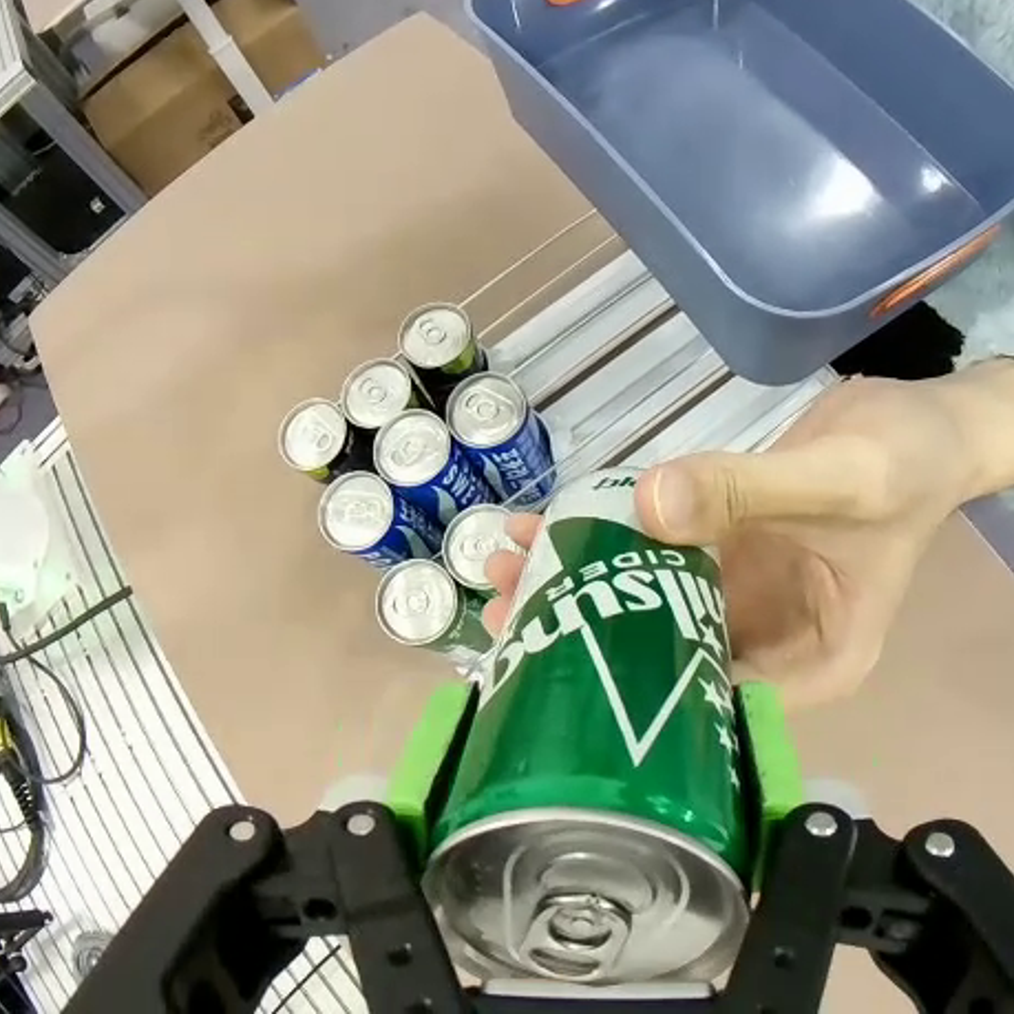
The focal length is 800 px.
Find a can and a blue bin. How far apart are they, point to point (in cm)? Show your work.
Can: pixel (586, 864), depth ≈ 9.5 cm
Blue bin: pixel (798, 146), depth ≈ 42.2 cm
Difference across the image ≈ 28.2 cm
Depth difference = 42.2 − 9.5 = 32.7 cm
Straight-line distance = √(difference across the image² + depth difference²) = √(28.2² + 32.7²) = 43.2 cm
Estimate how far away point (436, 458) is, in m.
0.490
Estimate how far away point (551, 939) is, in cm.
9.7
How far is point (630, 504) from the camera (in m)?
0.179
